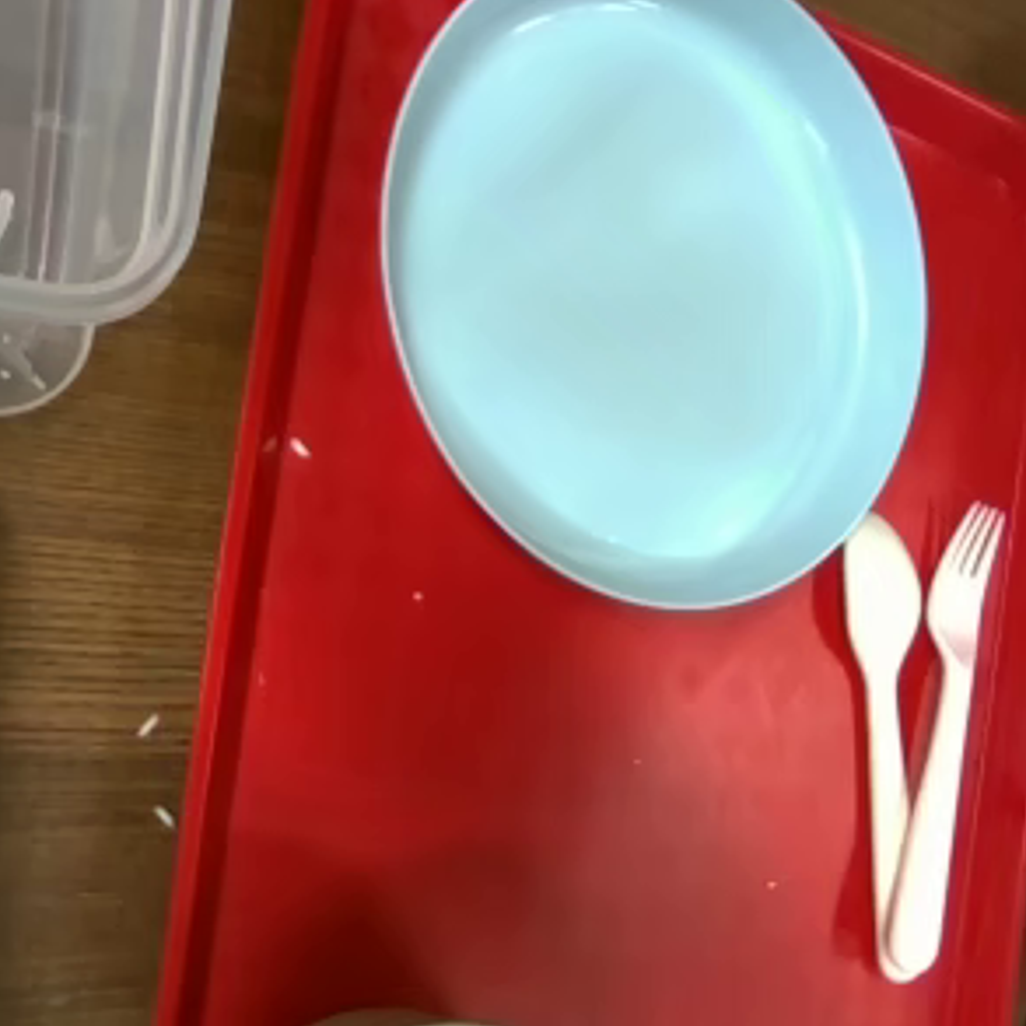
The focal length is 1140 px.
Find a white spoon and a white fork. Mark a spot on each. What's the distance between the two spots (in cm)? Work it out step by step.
White spoon: at (880, 569), depth ≈ 36.9 cm
White fork: at (964, 569), depth ≈ 38.8 cm
Difference in the image plane ≈ 3.6 cm
Depth difference = 38.8 - 36.9 = 1.9 cm
Straight-line distance = √(difference in the image plane² + depth difference²) = √(3.6² + 1.9²) = 4.1 cm
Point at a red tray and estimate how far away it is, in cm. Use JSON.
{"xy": [530, 831], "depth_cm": 32.1}
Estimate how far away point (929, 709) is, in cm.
38.7
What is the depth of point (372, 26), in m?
0.292
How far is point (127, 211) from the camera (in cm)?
18.7
